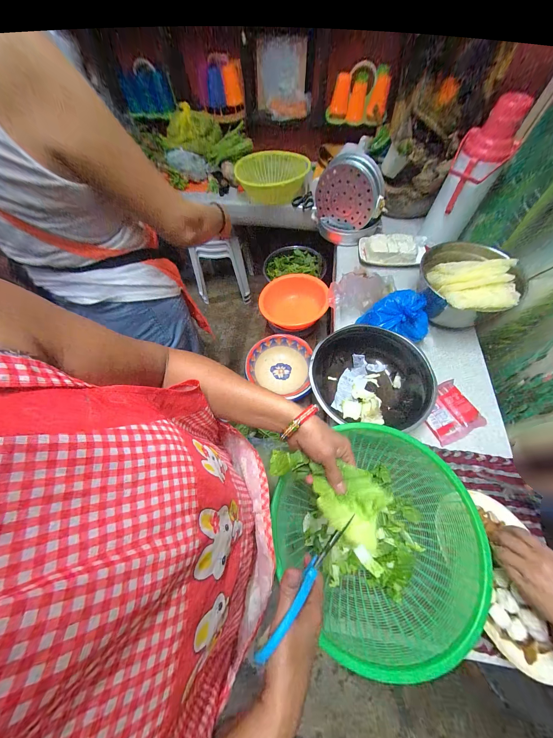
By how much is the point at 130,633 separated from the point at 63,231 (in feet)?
1.75

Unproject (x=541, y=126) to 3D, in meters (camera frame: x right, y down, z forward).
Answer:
(0.676, -0.620, 0.622)

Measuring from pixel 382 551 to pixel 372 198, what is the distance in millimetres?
960

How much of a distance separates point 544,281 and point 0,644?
0.95 metres

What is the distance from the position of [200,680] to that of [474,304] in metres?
0.79

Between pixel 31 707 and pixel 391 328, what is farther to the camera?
pixel 391 328

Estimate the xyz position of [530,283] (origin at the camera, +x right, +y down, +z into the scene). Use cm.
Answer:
(64.4, -21.7, 61.6)

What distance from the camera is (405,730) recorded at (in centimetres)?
81.8

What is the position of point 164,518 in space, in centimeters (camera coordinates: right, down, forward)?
(-8.1, 10.8, 17.6)

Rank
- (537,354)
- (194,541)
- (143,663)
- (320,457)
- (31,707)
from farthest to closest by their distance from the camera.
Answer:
(537,354) > (320,457) > (194,541) > (143,663) > (31,707)

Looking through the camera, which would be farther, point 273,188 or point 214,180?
point 214,180

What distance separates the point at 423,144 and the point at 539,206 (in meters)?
0.57

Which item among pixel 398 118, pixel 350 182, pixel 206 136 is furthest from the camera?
pixel 206 136

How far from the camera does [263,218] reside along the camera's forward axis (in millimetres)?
1148

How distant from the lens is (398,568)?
0.45 meters

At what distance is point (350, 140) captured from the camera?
3.517 feet

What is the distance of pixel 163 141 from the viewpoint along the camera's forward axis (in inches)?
47.46

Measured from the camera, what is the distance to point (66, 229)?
40.2cm

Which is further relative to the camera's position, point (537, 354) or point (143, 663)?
point (537, 354)

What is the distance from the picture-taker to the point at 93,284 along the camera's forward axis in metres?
0.50

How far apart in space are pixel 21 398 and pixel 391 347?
672mm

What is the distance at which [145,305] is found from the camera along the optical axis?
559mm

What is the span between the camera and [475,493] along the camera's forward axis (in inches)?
19.88
